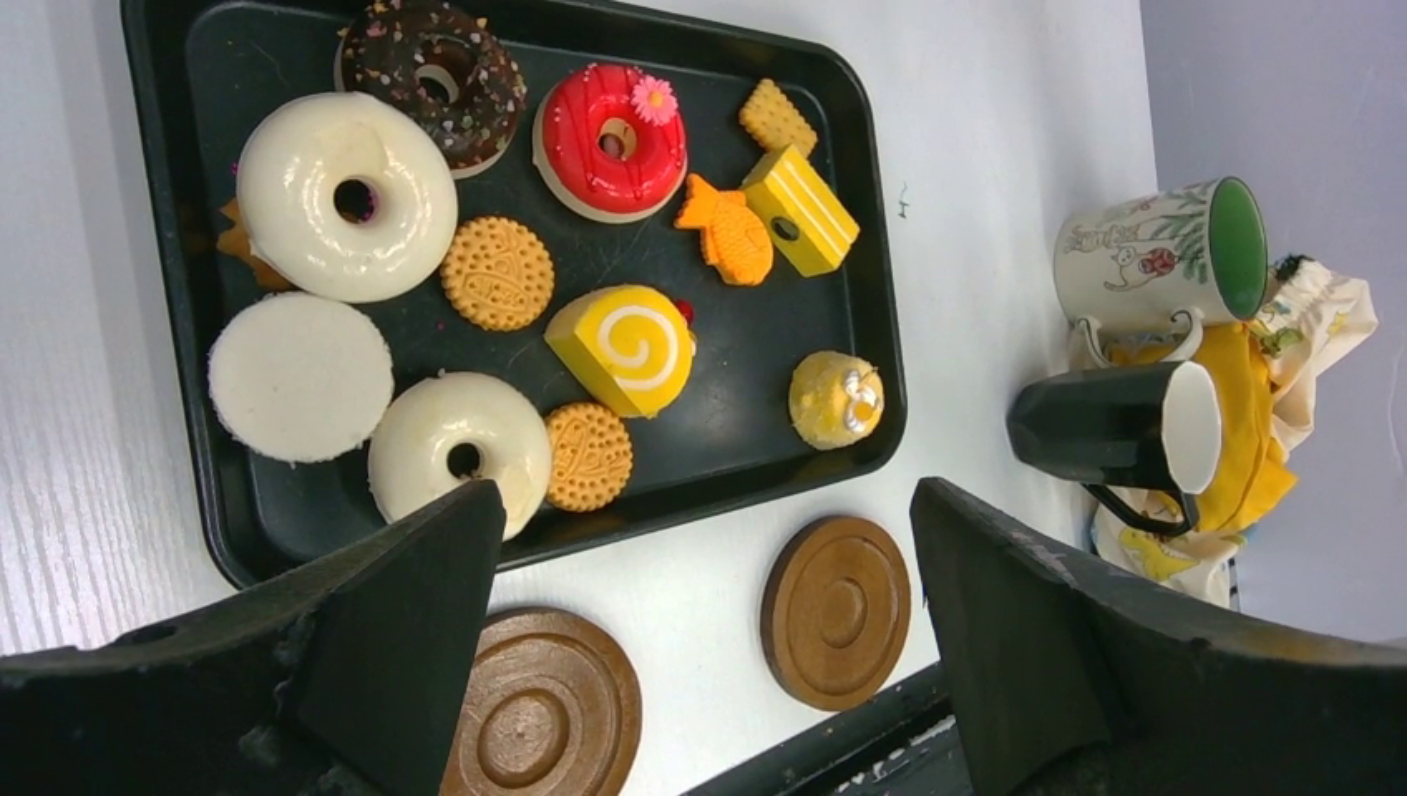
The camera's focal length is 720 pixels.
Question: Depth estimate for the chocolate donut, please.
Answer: 281 millimeters

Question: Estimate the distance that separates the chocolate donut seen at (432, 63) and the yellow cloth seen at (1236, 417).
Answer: 547 millimeters

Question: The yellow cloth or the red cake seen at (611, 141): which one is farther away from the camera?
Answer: The yellow cloth

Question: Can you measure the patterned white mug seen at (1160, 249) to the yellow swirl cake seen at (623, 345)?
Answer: 408 millimeters

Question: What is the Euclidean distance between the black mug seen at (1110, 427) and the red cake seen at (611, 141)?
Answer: 349 millimeters

